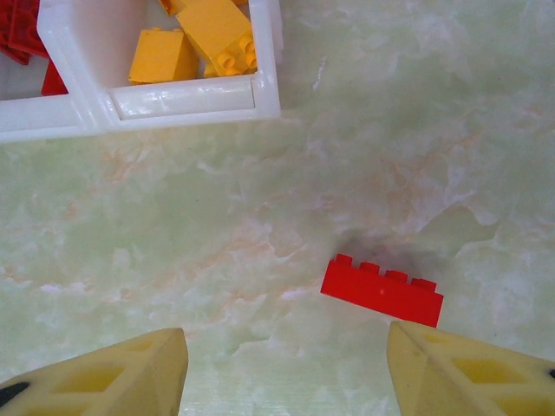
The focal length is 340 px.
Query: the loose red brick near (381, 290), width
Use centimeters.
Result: About 2.5 cm, judging by the image.
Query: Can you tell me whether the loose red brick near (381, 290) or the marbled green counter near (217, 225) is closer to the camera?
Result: The loose red brick, I think.
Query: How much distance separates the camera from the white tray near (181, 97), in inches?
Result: It's roughly 8.3 in from the lens.
